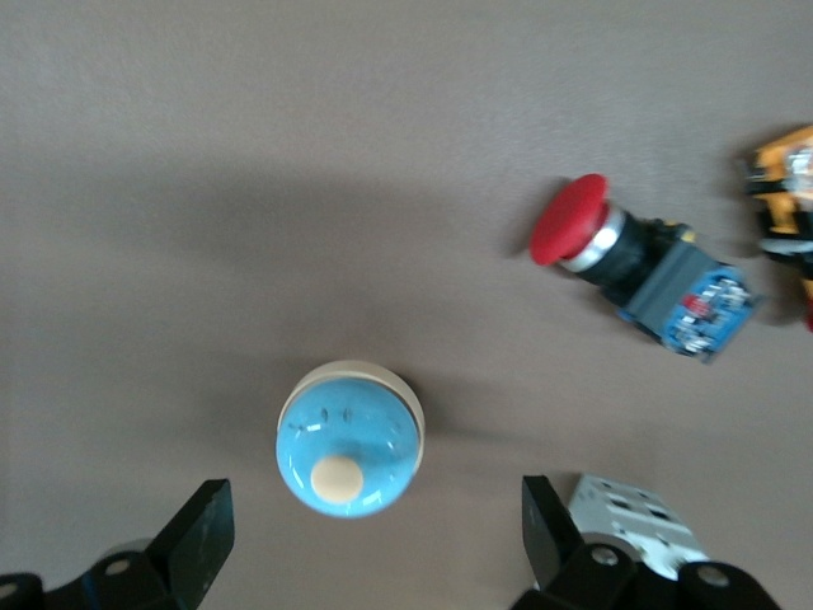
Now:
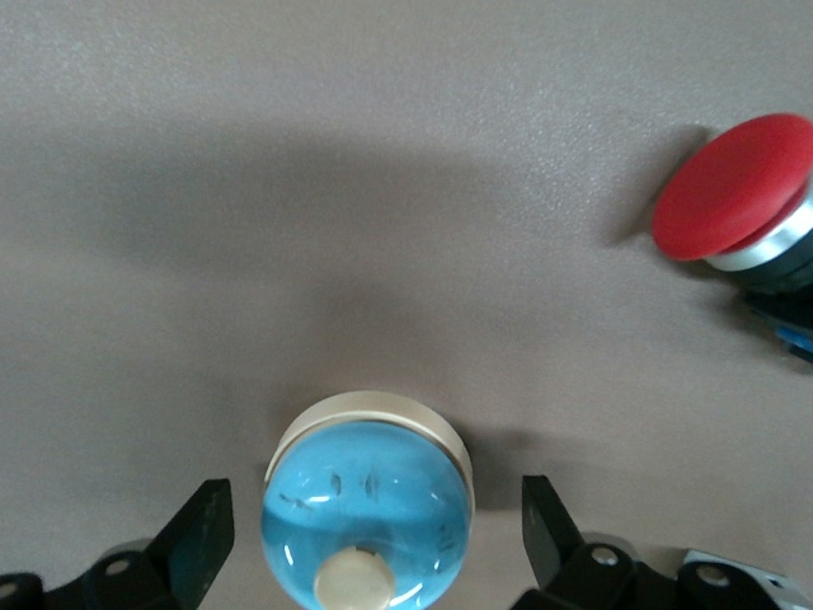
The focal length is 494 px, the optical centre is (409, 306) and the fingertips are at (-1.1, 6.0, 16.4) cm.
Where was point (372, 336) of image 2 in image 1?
[351, 321]
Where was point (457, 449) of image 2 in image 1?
[409, 396]
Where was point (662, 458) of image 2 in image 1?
[557, 403]
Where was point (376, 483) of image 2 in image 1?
[351, 416]
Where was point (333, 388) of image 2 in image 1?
[325, 358]
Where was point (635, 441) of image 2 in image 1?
[537, 391]
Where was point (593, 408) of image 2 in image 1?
[505, 367]
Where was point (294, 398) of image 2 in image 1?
[298, 366]
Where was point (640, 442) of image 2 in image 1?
[540, 392]
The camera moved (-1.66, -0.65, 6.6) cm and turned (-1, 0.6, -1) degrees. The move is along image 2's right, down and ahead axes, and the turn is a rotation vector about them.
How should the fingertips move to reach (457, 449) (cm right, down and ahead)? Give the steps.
In image 1: (409, 396)
Lens distortion: small
Without the rotation = (409, 396) rotated by (1, -0.6, 1) degrees = (402, 387)
Disparity in y = 387 - 449 = -62 px
Pixels from centre = 387 - 306 = 81 px
Depth = (focal length * move down - pixels from centre * move ahead) / disparity = (494 * (-0.65) - 81 * 6.6) / (-62) = (-321.1 - 534.6) / (-62) = -855.7 / (-62) = 13.8 cm
Right of the camera = (x - centre x) * depth / focal length = (457 - 409) * 13.8 / 494 = 1.3 cm
Down from the camera = (y - centre y) * depth / focal length = (449 - 306) * 13.8 / 494 = 4.0 cm
Offset = (right, down, depth) - fingertips = (1.3, 4.0, 13.8) - (-1.1, 6.0, 16.4) = (2.4, -2.0, -2.6) cm
If I closed now, would that point be between the fingertips? no
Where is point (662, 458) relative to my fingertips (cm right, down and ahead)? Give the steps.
In image 1: (557, 403)
Lens distortion: small
Without the rotation = (557, 403) rotated by (1, -0.6, 1) degrees = (549, 396)
Disparity in x = 549 - 662 = -113 px
Pixels from centre = 549 - 409 = 140 px
Depth = (focal length * move right - pixels from centre * move ahead) / disparity = (494 * (-1.66) - 140 * 6.6) / (-113) = (-820.04 - 924) / (-113) = -1744.04 / (-113) = 15.4 cm
Right of the camera = (x - centre x) * depth / focal length = (662 - 409) * 15.4 / 494 = 7.9 cm
Down from the camera = (y - centre y) * depth / focal length = (458 - 306) * 15.4 / 494 = 4.7 cm
Offset = (right, down, depth) - fingertips = (7.9, 4.7, 15.4) - (-1.1, 6.0, 16.4) = (9.0, -1.3, -1.0) cm
If I closed now, would that point be between the fingertips? no
